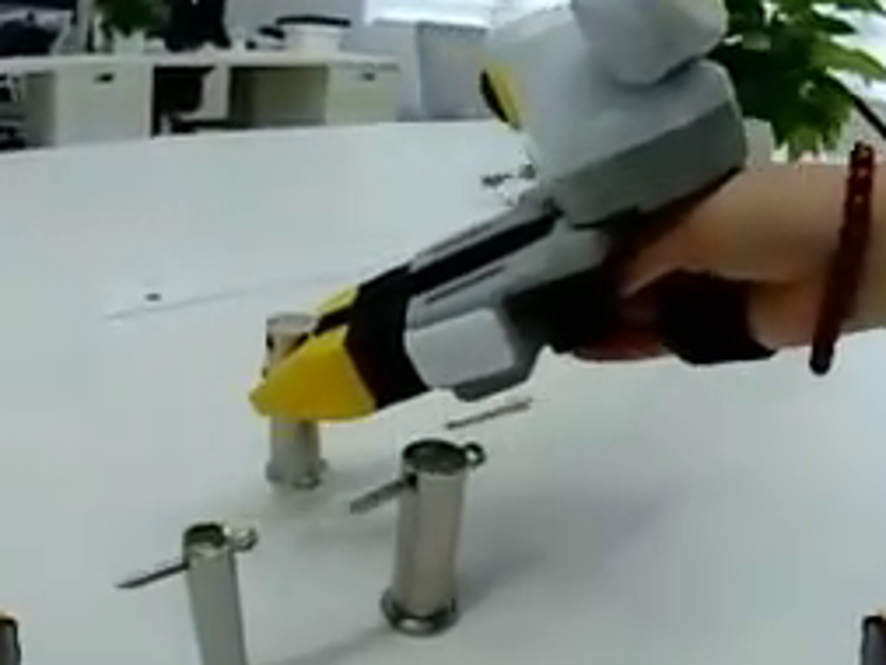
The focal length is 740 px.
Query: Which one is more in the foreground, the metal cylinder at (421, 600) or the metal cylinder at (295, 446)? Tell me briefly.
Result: The metal cylinder at (421, 600) is the nearer one.
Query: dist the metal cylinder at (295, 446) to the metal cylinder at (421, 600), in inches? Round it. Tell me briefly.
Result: Roughly 4 inches in a straight line.
